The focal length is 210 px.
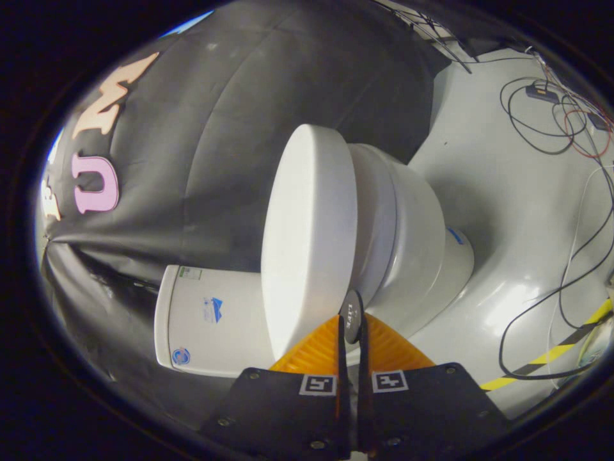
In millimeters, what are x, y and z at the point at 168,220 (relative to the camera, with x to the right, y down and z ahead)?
(-545, -49, 685)

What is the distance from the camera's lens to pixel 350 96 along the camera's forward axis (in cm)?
48.2

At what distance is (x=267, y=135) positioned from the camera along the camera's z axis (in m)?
0.55

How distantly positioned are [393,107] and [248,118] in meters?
0.44

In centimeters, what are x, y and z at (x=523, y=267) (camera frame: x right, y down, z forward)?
(34.9, 6.7, 19.9)

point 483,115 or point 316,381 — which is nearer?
point 316,381

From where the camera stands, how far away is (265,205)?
0.71 metres

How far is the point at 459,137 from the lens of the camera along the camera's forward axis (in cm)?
42.3

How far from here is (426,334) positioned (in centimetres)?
34.3

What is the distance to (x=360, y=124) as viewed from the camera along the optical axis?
1.795 feet

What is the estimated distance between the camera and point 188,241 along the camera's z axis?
76.3 cm

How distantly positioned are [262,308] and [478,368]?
1.667 ft

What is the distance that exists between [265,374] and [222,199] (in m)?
0.69

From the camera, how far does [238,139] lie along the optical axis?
544 mm

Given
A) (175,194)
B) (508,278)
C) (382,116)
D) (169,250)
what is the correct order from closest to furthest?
(508,278), (382,116), (175,194), (169,250)

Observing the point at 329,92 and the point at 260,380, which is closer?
the point at 260,380

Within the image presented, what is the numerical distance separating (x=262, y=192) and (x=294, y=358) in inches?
25.33

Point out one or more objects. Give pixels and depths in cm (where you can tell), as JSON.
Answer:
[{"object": "grey floor", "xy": [509, 193], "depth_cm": 26.2}, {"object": "toilet lid", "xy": [311, 237]}, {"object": "white toilet bowl", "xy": [419, 243]}]
